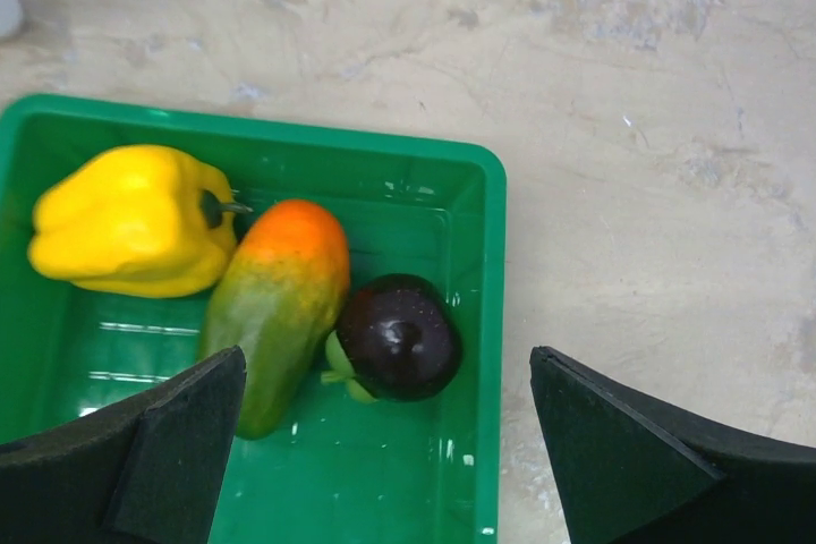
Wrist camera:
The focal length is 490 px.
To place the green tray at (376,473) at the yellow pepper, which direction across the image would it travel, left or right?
Left.
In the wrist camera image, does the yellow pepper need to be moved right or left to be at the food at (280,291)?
Right.
